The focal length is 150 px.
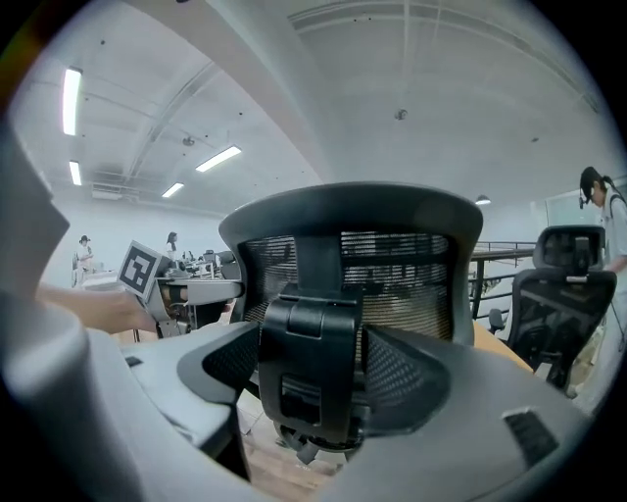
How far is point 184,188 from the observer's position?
12.693 ft

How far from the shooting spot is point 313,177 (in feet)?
15.22

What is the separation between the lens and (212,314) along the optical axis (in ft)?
0.67

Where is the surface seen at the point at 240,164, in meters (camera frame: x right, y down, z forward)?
(-1.977, -2.280, 3.379)

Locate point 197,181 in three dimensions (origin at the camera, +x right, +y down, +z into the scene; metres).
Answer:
(-3.751, -2.163, 3.740)

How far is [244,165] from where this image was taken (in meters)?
3.45

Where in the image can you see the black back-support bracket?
[312, 337]

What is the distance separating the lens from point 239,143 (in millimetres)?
2586

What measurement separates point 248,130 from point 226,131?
1.420ft

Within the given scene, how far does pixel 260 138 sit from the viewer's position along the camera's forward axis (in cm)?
255.3

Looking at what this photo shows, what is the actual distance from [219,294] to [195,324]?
3.31 inches

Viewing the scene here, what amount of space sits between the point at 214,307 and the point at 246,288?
0.233 feet

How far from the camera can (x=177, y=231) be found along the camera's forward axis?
169.61 inches

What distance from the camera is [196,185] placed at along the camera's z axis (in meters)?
3.93
